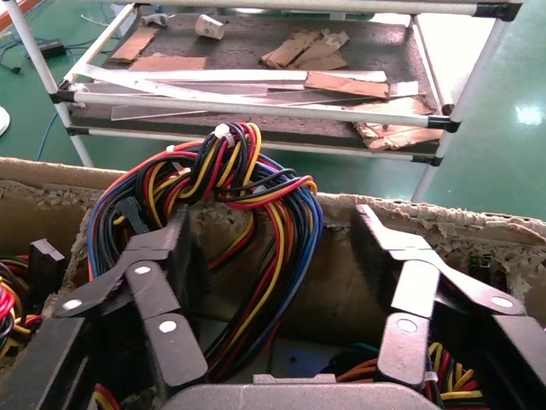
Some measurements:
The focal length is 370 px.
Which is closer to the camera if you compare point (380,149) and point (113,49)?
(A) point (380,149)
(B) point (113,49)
A
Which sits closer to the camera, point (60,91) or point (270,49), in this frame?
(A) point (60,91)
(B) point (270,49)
A
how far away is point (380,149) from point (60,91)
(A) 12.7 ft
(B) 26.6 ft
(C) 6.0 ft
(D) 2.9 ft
D
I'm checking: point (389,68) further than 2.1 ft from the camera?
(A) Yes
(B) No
A
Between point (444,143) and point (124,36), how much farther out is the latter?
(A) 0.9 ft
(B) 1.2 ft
B
